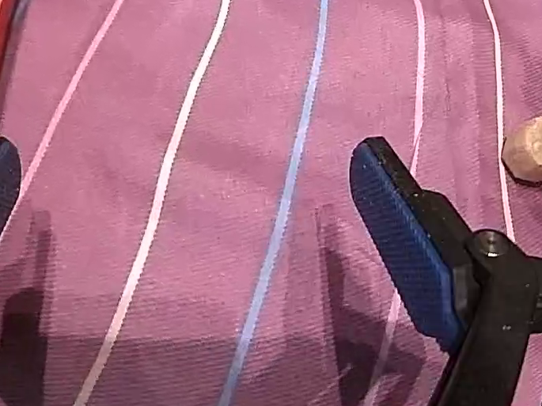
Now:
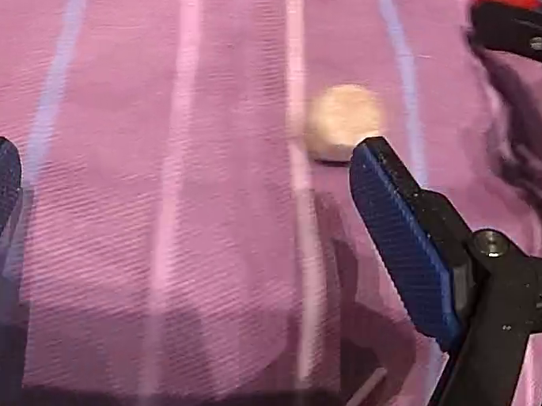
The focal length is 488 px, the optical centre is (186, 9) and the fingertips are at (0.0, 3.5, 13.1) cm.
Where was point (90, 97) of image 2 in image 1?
[339, 115]
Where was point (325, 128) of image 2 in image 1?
[528, 152]
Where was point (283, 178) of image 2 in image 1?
[495, 191]
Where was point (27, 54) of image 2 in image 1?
[278, 72]
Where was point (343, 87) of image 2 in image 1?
out of view
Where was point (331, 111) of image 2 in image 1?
[533, 138]
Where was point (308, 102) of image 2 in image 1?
[511, 130]
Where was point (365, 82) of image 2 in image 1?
out of view
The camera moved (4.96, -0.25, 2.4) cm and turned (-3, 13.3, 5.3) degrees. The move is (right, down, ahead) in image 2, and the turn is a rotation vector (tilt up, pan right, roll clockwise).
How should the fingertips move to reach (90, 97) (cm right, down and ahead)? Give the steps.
In image 1: (339, 115)
Lens distortion: too large to triangulate
Depth by eye ≈ 15.6 cm
Right of the camera = (x − centre x) × depth / focal length = (90 − 186) × 15.6 / 488 = -3.1 cm
Down from the camera = (y − centre y) × depth / focal length = (97 − 9) × 15.6 / 488 = 2.8 cm
Offset = (right, down, depth) − fingertips = (-3.1, 2.8, 15.6) − (0.0, 3.5, 13.1) = (-3.1, -0.7, 2.5) cm
Between the fingers? no
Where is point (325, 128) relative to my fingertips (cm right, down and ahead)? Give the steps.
In image 1: (528, 152)
Lens distortion: too large to triangulate
Depth by eye ≈ 14.1 cm
Right of the camera ≈ 4.2 cm
Down from the camera ≈ 3.6 cm
Offset = (right, down, depth) − fingertips = (4.2, 3.6, 14.1) − (0.0, 3.5, 13.1) = (4.2, 0.1, 1.0) cm
Between the fingers? maybe
